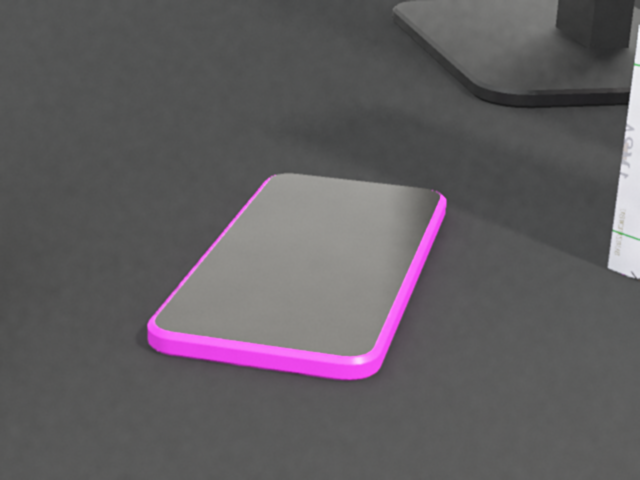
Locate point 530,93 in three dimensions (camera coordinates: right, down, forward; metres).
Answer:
(0.111, -0.077, 0.675)

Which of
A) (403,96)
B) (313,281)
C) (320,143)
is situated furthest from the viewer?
(403,96)

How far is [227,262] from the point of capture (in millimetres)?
462

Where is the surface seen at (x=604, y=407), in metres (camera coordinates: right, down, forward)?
(0.087, 0.051, 0.391)

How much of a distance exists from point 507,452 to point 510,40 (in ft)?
1.48

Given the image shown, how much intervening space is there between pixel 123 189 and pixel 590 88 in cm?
27.0

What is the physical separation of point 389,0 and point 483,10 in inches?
3.54

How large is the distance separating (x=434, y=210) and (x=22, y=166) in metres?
0.19

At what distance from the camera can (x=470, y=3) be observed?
86.6cm

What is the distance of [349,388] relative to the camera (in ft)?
1.30

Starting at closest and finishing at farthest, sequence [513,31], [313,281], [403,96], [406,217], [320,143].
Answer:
[313,281] < [406,217] < [320,143] < [403,96] < [513,31]

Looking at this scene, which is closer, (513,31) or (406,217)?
(406,217)

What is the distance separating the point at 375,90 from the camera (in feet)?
2.30

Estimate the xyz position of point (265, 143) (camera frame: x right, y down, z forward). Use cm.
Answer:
(-2.6, -4.6, 61.2)

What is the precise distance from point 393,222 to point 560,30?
0.35 meters

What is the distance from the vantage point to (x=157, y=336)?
0.41 meters

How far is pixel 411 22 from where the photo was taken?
0.81m

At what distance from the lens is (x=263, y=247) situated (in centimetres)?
47.6

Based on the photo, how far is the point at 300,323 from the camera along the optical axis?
419 millimetres

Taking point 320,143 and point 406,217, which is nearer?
point 406,217

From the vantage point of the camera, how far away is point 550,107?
68.1 cm

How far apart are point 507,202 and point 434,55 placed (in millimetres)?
230
